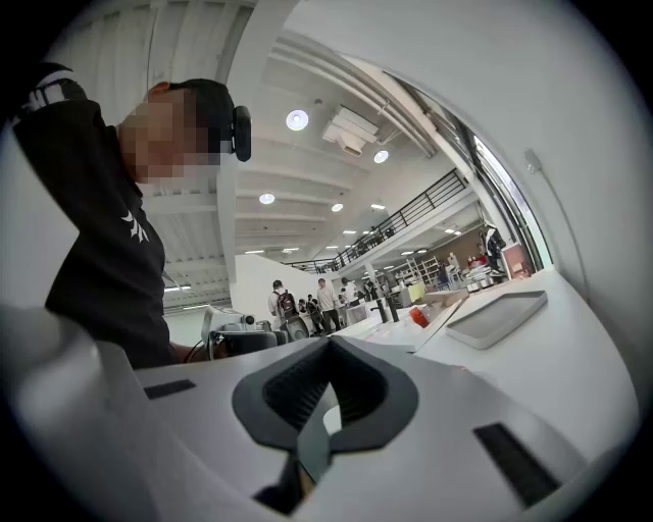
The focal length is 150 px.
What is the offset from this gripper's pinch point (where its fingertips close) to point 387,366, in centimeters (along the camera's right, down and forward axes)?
(3.5, -0.3, -4.5)

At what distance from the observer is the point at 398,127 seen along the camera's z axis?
3.447m

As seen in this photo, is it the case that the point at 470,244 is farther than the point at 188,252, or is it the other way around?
the point at 470,244

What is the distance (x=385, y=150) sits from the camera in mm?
4404

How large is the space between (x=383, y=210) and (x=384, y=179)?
1312 mm

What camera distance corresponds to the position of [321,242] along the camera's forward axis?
743.8 centimetres

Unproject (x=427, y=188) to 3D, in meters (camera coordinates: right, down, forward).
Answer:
(3.386, -2.491, 4.476)

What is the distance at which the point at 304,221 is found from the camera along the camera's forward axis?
20.917 feet

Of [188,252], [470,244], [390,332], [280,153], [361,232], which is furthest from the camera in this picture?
[361,232]

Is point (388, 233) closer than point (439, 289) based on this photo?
No

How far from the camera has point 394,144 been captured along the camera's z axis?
13.832ft

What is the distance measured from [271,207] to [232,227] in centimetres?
354.9

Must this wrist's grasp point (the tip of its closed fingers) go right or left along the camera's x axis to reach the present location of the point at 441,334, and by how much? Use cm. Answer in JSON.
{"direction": "right", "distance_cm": 50.9}

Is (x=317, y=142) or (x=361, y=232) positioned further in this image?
(x=361, y=232)

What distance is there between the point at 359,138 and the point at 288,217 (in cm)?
372.0

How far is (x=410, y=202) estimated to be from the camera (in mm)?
4950

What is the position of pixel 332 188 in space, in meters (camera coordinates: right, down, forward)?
(0.137, -2.758, 5.532)

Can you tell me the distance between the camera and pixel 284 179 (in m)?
4.496

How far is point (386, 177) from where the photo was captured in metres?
5.169

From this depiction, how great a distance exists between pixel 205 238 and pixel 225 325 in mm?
2965

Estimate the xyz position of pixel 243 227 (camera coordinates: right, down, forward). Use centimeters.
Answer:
(-323.4, -123.7, 534.0)

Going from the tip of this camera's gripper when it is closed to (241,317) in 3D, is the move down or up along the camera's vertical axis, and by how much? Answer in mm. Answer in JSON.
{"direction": "down", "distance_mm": 58}

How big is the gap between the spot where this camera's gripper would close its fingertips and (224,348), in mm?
215

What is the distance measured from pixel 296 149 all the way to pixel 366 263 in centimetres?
514.3

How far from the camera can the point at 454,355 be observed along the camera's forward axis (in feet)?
1.210

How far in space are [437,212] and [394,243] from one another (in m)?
1.940

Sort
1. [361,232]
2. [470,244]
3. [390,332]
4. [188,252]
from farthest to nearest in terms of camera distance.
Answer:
1. [361,232]
2. [470,244]
3. [188,252]
4. [390,332]
